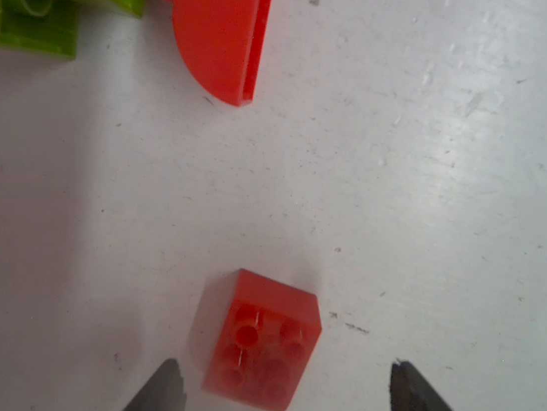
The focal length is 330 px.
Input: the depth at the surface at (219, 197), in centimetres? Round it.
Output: 12
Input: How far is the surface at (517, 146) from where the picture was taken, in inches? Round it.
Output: 4
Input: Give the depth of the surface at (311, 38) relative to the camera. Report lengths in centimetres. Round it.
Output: 11
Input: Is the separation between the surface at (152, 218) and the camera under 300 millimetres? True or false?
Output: True.
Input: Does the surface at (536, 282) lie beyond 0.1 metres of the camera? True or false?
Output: True.
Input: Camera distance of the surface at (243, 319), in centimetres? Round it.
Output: 11
